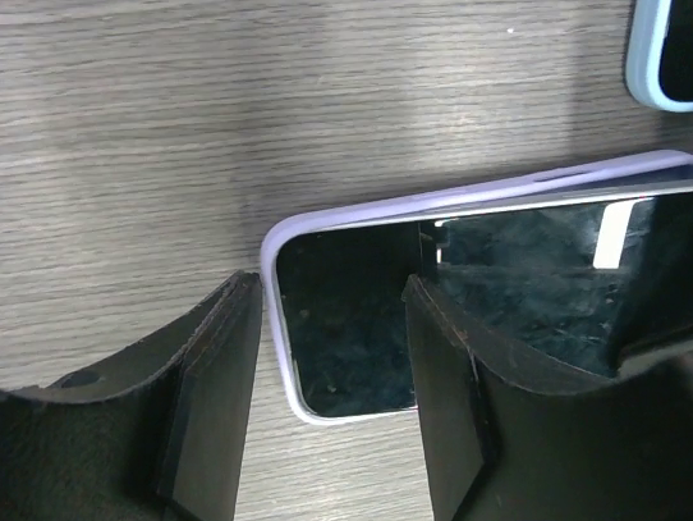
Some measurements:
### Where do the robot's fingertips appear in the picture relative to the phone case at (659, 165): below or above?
below

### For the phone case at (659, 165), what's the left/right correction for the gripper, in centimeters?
right 10.3 cm

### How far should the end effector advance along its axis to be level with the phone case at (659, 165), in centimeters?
roughly 3.2 cm

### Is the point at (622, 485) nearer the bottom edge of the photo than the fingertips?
yes

